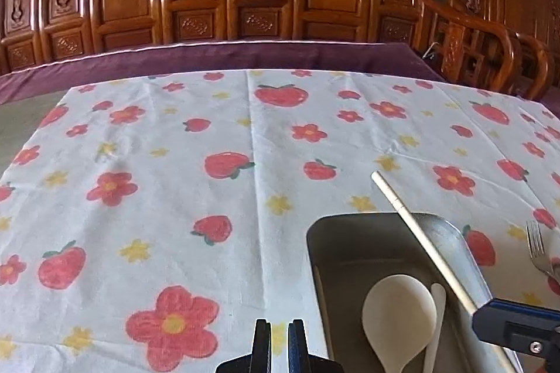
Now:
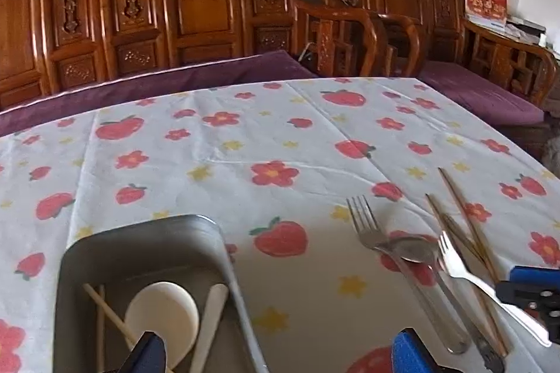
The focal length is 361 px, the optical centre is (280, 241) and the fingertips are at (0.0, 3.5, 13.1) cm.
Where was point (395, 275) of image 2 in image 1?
[559, 298]
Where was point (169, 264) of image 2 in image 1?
[385, 255]
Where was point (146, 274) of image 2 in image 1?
[361, 261]
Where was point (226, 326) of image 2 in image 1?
[444, 325]
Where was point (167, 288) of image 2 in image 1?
[408, 282]
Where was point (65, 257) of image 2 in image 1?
[303, 232]
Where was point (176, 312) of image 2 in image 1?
[418, 308]
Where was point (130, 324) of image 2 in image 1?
[368, 314]
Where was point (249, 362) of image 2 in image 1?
[467, 362]
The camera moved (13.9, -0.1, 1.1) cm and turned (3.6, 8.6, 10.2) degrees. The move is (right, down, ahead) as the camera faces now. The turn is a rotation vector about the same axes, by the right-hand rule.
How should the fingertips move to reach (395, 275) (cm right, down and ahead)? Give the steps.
Match in image 1: (559, 298)
Lens distortion: too large to triangulate
Depth ≈ 29.8 cm
Right of the camera ≈ 9.9 cm
Down from the camera ≈ 2.9 cm
Offset = (right, down, depth) - fingertips = (9.9, 2.9, 29.8) - (0.0, 3.5, 13.1) = (9.9, -0.6, 16.7) cm
Would the fingertips close on that exact spot? no
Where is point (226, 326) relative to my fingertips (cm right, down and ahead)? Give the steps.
Match in image 1: (444, 325)
Lens distortion: too large to triangulate
Depth ≈ 25.6 cm
Right of the camera ≈ -3.9 cm
Down from the camera ≈ 6.2 cm
Offset = (right, down, depth) - fingertips = (-3.9, 6.2, 25.6) - (0.0, 3.5, 13.1) = (-3.9, 2.7, 12.5) cm
Would the fingertips close on that exact spot? no
